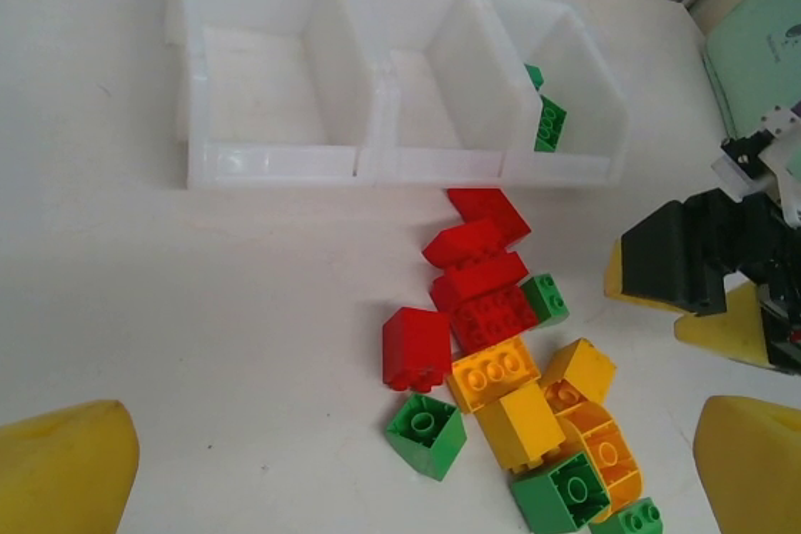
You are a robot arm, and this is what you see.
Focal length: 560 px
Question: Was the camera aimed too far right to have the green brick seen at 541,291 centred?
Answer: No

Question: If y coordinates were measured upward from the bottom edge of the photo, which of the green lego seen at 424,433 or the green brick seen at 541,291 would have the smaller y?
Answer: The green lego

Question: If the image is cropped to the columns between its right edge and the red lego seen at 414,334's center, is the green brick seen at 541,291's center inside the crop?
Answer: Yes

